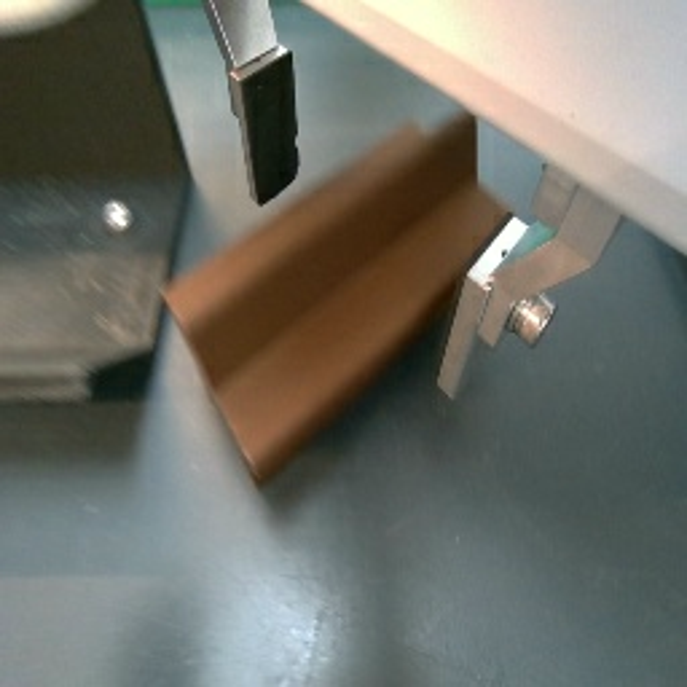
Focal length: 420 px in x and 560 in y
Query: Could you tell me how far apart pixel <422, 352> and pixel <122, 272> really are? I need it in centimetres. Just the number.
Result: 11.9
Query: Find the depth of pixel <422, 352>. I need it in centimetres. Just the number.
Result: 15.3
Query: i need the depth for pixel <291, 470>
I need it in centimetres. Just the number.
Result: 13.6
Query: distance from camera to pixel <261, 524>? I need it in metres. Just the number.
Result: 0.129
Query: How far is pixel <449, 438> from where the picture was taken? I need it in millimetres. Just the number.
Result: 139
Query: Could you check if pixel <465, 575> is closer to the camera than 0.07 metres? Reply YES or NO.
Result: NO
